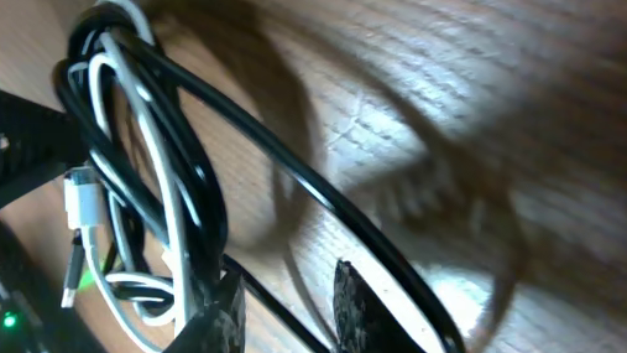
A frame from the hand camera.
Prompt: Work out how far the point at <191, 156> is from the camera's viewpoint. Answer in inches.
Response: Roughly 4.1 in

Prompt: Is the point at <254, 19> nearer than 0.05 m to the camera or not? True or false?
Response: False

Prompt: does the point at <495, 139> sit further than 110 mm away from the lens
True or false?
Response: False

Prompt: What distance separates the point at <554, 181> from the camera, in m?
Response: Roughly 0.075 m

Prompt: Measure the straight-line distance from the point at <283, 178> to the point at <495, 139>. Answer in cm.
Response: Roughly 5.7 cm

